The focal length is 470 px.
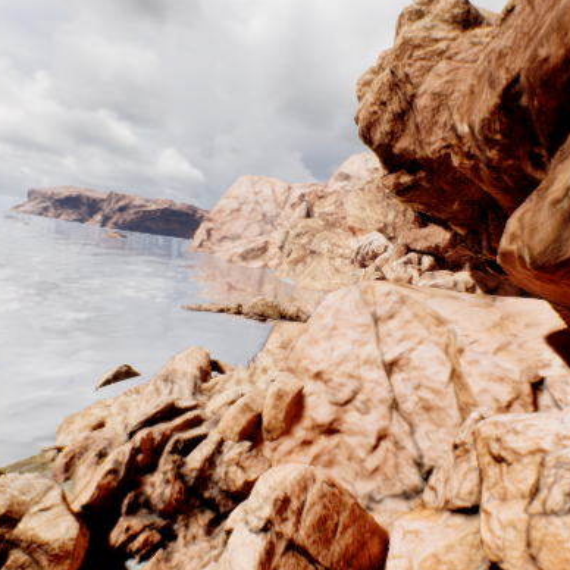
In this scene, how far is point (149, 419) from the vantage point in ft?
58.2

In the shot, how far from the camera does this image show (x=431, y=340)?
15466 mm

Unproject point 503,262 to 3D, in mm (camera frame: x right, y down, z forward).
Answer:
(5918, -621, 12299)

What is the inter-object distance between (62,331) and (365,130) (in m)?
35.2

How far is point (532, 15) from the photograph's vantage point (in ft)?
37.8

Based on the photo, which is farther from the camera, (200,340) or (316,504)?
(200,340)

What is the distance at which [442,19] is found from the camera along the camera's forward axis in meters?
51.3

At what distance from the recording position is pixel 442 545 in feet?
38.9

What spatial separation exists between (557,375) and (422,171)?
116 ft

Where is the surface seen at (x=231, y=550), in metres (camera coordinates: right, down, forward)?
(-1.24, 6.38, 11.52)

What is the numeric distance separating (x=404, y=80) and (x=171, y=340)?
33191mm

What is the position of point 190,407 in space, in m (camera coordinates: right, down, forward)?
(-3.65, 4.82, 18.90)

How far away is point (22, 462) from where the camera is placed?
73.9ft

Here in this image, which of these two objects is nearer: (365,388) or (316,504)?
(316,504)

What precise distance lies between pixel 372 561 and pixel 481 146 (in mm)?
12045

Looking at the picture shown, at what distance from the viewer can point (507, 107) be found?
12.0 m

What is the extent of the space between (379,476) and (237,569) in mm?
6358

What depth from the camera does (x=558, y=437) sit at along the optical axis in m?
9.78

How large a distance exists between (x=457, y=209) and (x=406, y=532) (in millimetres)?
40178

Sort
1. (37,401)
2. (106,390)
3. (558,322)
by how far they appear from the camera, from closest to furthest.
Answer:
(558,322) → (37,401) → (106,390)

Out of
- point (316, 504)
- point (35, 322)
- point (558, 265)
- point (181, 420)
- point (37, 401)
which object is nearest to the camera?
point (558, 265)

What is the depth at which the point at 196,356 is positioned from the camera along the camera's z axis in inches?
888

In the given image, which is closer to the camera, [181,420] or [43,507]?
[43,507]
